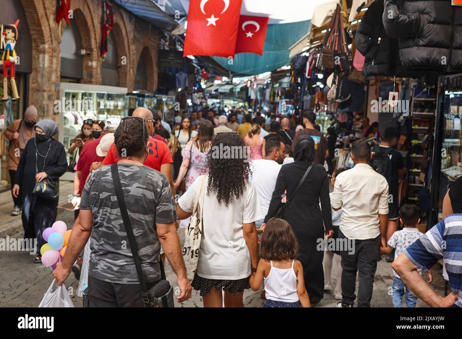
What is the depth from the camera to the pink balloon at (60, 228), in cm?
551.2
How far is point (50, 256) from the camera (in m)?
5.254
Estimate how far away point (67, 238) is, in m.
5.363
